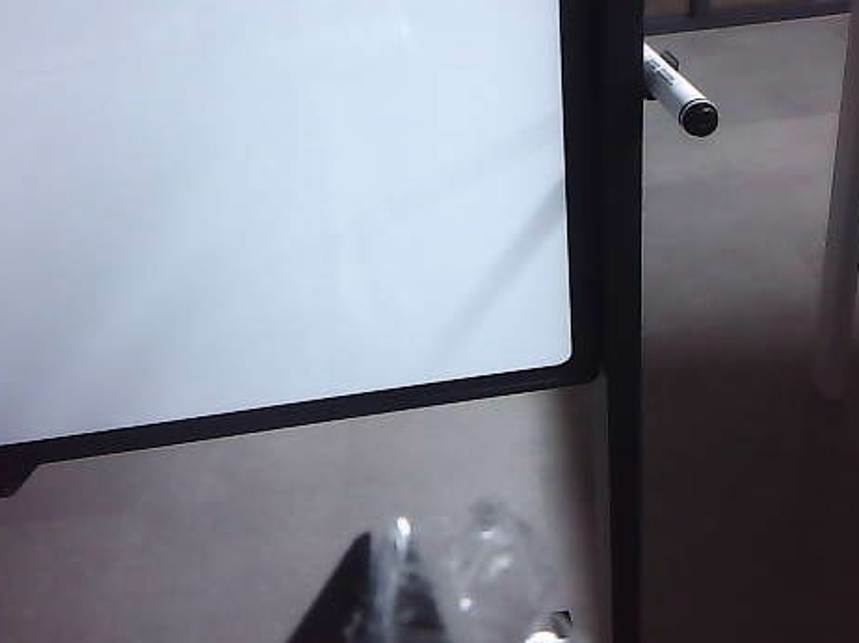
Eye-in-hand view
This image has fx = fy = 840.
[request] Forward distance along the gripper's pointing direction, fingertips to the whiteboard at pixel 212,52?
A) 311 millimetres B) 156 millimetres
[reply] A
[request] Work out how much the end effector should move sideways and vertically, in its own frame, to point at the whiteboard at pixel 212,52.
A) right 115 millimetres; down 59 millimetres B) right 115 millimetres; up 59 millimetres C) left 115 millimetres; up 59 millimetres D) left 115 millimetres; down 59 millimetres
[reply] D
